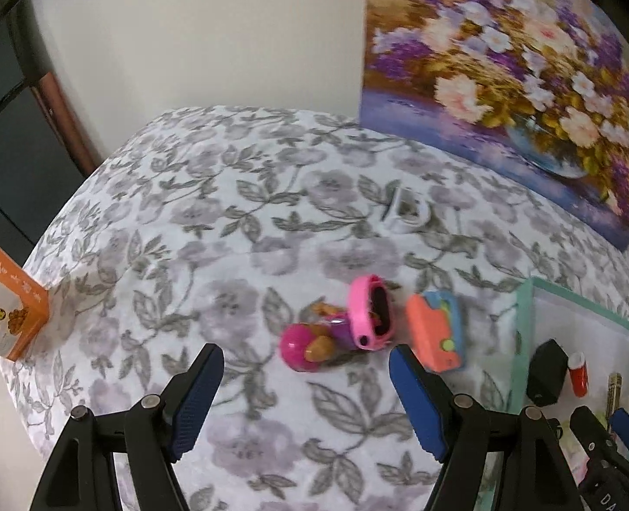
- Give me the depth of the spot at (197, 79).
1. 477 mm 2. 245 mm 3. 927 mm
- 1
- What distance is the spot at (345, 453) from the camera at?
1. 259 mm 2. 411 mm 3. 163 mm
- 3
- distance from camera to the spot at (328, 196)?
1. 96 mm 2. 173 mm 3. 556 mm 4. 310 mm
- 4
